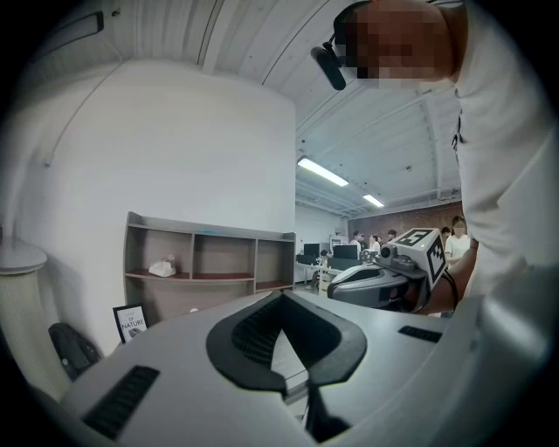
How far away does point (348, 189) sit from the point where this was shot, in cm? Around 355.0 cm.
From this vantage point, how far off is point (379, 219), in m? 4.533 m from the camera.
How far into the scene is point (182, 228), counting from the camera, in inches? I'd estimate 23.6 in.
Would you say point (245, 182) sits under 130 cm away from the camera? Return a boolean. True
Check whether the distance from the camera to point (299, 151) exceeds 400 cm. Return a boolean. False
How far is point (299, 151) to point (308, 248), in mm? I'd say 2572 mm.
